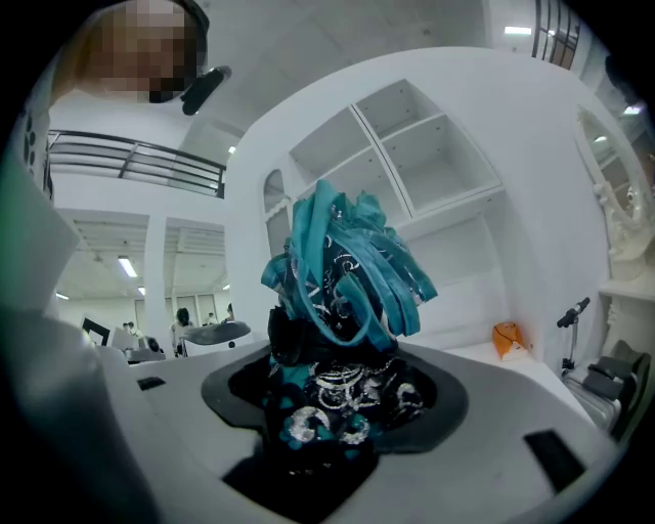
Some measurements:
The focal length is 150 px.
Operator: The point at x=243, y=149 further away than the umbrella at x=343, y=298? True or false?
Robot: True.
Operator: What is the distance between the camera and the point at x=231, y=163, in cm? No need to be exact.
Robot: About 215 cm.
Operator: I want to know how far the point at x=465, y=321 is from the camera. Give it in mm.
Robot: About 503 mm.
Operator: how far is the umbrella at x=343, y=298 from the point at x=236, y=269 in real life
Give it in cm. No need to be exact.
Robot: About 203 cm.
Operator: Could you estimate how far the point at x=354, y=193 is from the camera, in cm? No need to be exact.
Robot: About 79 cm.
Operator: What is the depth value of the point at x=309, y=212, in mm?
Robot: About 92 mm.
